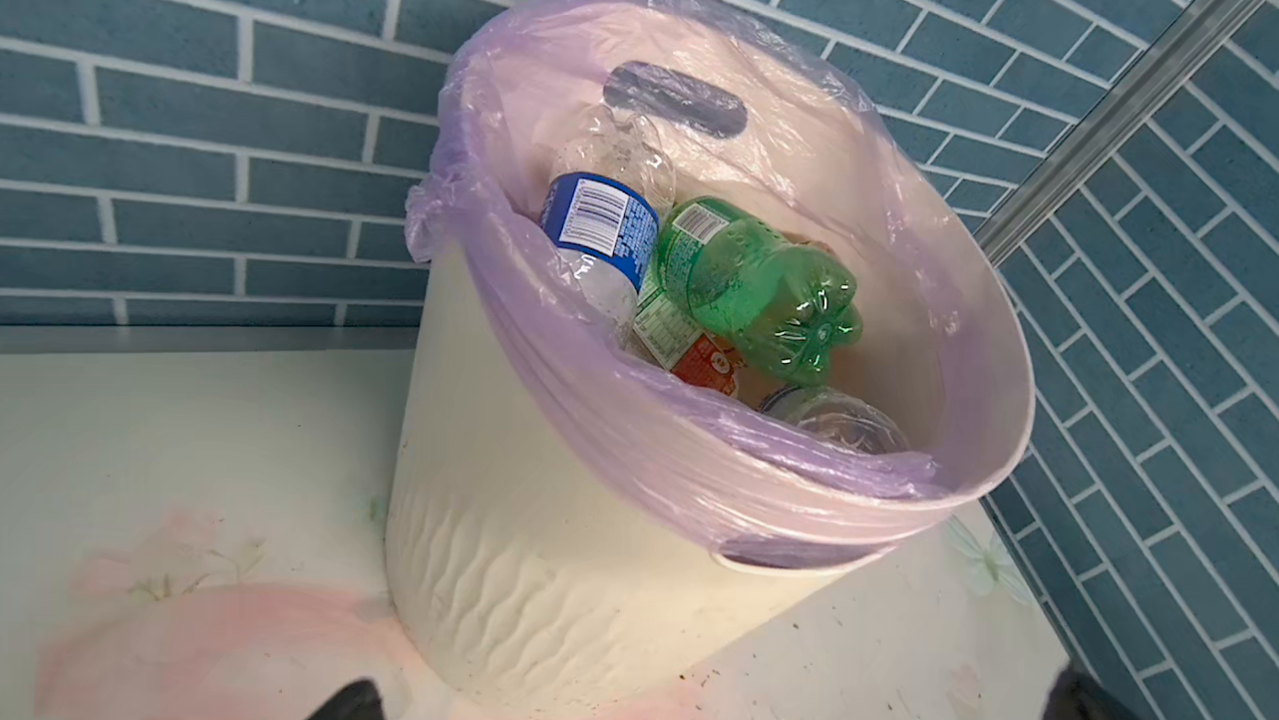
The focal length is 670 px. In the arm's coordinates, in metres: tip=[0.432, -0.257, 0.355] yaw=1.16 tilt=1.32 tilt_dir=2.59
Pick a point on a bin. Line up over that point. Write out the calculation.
Bin: at (613, 518)
Spot straight below the gripper: below the image
Gap right in the image ≈ 0.016 m
Gap up in the image ≈ 0.082 m
Image right, in the arm's axes = (cos(yaw), sin(yaw)) = (cos(1.16), sin(1.16)) = (0.399, 0.917)
Image up, in the arm's axes = (-sin(yaw), cos(yaw)) = (-0.917, 0.399)
Move = gap right × image right + gap up × image up = 0.016 × (0.399, 0.917) + 0.082 × (-0.917, 0.399) = (-0.069, 0.047) m
Goal = tip + move = (0.432, -0.257) + (-0.069, 0.047) = (0.363, -0.210) m
Length of the move = √((-0.069)² + 0.047²) = 0.083 m
Lined up to begin with (within 0.02 m)? 0.083 ≥ 0.02, so no
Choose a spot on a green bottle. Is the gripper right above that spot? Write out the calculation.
Green bottle: at (767, 289)
Spot straight below the gripper: below the image
Gap right in the image ≈ 0.087 m
Gap up in the image ≈ 0.224 m
Image right, in the arm's axes = (cos(yaw), sin(yaw)) = (cos(1.16), sin(1.16)) = (0.399, 0.917)
Image up, in the arm's axes = (-sin(yaw), cos(yaw)) = (-0.917, 0.399)
Move = gap right × image right + gap up × image up = 0.087 × (0.399, 0.917) + 0.224 × (-0.917, 0.399) = (-0.171, 0.169) m
Goal = tip + move = (0.432, -0.257) + (-0.171, 0.169) = (0.261, -0.088) m
Length of the move = √((-0.171)² + 0.169²) = 0.240 m
Lined up (within 0.02 m)? 0.240 ≥ 0.02, so no
